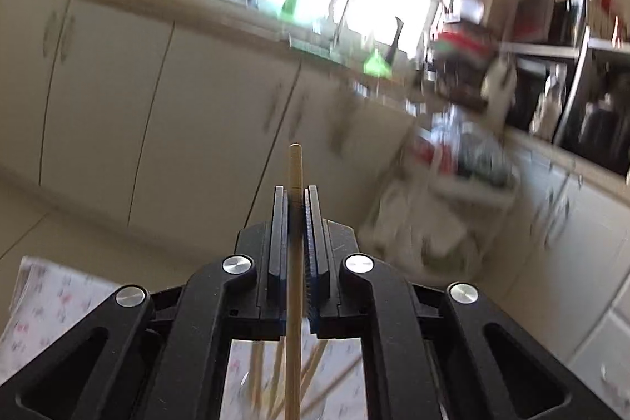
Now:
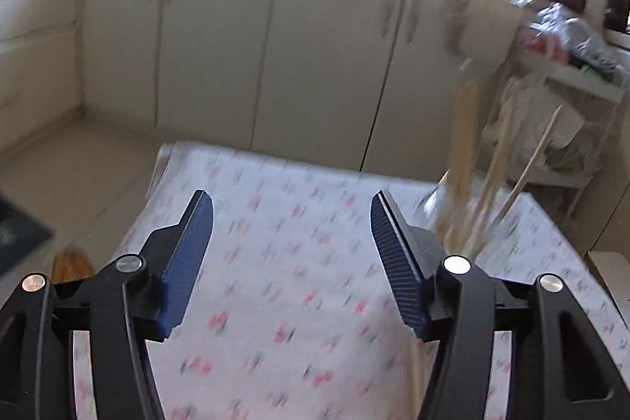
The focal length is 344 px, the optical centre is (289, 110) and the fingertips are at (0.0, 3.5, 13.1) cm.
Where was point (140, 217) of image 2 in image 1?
[3, 337]
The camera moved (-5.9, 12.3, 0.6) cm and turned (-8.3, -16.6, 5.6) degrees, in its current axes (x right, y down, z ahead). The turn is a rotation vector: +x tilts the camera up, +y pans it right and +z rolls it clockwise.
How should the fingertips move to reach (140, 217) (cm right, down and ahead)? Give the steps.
In image 1: (3, 337)
Lens distortion: too large to triangulate
Depth ≈ 29.7 cm
Right of the camera ≈ -14.3 cm
Down from the camera ≈ 10.3 cm
Offset = (right, down, depth) - fingertips = (-14.3, 10.3, 29.7) - (0.0, 3.5, 13.1) = (-14.3, 6.8, 16.6) cm
Between the fingers? no
